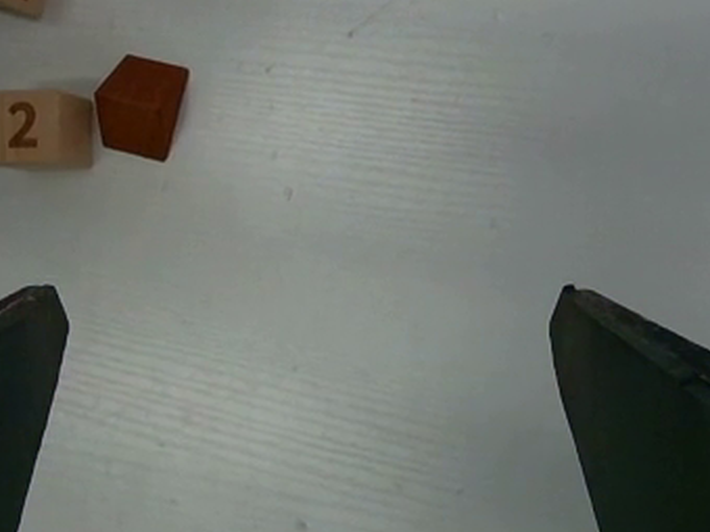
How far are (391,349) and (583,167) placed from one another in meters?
0.100

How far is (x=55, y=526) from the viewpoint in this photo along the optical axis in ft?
1.136

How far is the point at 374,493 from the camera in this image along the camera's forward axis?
32.8 centimetres

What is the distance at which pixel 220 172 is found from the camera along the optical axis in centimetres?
33.0

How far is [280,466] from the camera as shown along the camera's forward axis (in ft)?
1.091

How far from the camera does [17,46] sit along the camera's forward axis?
33.8 cm

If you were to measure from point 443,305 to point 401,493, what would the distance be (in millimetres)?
74

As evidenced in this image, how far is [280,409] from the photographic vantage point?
1.087 feet

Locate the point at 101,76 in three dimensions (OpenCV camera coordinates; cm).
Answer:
(-10.7, -8.0, 33.4)

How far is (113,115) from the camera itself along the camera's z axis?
0.319 metres

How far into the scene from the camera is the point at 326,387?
0.329m

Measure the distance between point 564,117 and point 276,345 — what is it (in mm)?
142

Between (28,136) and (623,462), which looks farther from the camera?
(28,136)

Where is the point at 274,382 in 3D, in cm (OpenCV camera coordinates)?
(-3.2, 4.6, 33.1)

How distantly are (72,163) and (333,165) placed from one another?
0.104 meters

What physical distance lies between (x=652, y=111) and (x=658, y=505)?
0.751 ft

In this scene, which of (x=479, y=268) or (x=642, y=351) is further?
(x=479, y=268)

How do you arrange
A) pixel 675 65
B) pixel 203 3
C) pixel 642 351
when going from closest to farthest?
pixel 642 351
pixel 675 65
pixel 203 3

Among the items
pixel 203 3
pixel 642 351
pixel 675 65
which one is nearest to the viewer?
pixel 642 351

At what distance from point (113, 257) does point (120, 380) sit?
51mm

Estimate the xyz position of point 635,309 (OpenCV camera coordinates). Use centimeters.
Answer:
(10.3, 1.6, 31.2)

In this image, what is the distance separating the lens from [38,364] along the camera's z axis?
0.443 ft

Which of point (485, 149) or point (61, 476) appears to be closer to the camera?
point (485, 149)
